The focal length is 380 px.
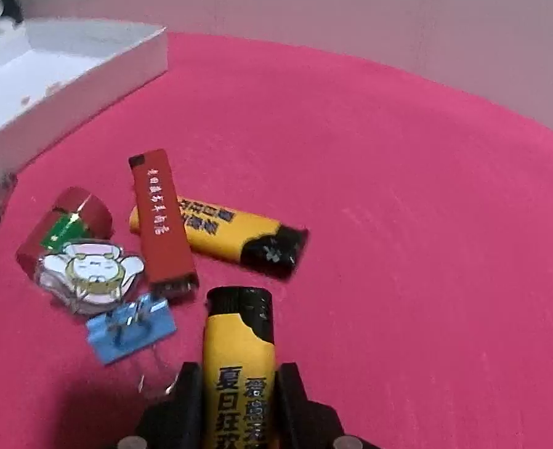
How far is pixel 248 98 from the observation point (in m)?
0.26

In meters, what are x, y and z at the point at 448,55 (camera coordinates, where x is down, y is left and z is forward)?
(-0.153, -0.154, 0.290)

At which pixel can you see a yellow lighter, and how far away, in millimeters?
(240,401), 101 millimeters

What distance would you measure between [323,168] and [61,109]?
0.17m

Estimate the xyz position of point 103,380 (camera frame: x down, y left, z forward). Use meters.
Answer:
(0.057, 0.064, 0.122)

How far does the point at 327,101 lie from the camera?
26.1cm

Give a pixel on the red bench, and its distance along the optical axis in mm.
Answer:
(428, 228), 180 mm

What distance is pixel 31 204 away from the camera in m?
0.18

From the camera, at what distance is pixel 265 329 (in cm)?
12.1

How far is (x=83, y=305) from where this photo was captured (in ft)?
0.41

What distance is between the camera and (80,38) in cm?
31.9

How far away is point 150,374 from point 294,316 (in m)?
0.06

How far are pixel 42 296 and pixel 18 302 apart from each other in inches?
0.55

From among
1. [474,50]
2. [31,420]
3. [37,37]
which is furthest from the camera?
[37,37]

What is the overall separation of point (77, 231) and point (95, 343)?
4.9 centimetres

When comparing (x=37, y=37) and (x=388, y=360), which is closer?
(x=388, y=360)

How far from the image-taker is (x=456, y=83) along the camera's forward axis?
302mm

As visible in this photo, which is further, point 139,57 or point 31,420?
point 139,57

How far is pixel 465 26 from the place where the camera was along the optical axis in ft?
0.87
